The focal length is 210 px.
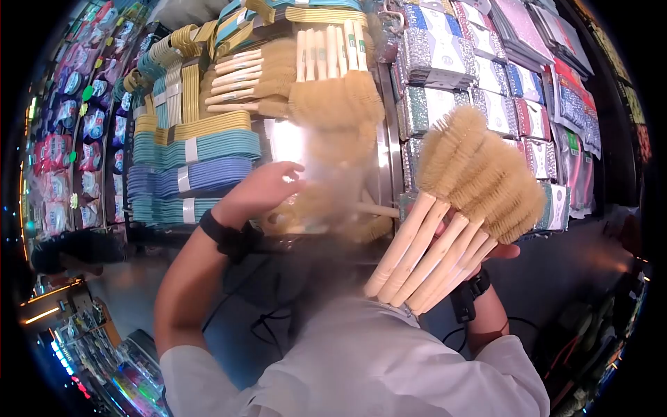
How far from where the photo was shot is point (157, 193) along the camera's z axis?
38.8cm

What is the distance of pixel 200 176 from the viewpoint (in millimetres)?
420

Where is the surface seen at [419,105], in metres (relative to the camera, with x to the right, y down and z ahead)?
(0.155, -0.183, 0.323)

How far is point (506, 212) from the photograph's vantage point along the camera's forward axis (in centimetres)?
19.0

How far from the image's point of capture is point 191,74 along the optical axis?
392 millimetres

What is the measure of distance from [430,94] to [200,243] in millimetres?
430

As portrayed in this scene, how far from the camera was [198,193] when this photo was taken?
42.4 cm

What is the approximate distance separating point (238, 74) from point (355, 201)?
428 millimetres

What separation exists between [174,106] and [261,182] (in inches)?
17.56

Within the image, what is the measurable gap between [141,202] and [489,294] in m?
0.748

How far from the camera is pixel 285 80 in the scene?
0.407m

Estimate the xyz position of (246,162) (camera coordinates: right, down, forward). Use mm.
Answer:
(-200, -112, 470)

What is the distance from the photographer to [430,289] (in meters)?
0.230

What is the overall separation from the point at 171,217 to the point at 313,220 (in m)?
0.350

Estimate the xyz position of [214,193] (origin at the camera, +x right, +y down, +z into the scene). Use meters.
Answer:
(-0.272, -0.037, 0.444)

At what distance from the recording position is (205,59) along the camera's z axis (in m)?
0.442

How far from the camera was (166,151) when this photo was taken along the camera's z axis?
0.380 m

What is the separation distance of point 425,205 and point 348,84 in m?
0.300
